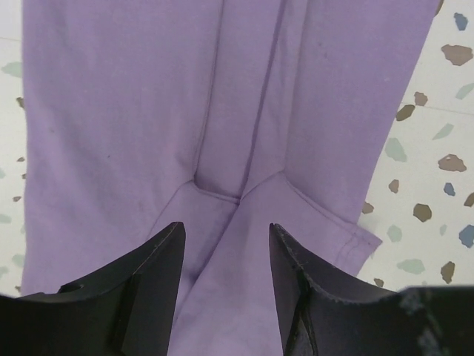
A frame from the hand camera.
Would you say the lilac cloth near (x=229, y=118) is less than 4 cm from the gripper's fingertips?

nope

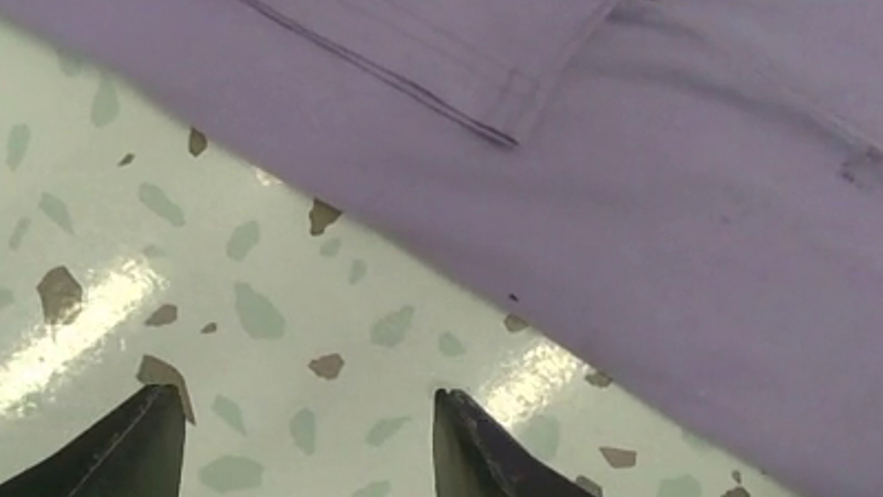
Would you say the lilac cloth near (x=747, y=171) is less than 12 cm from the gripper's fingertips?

nope

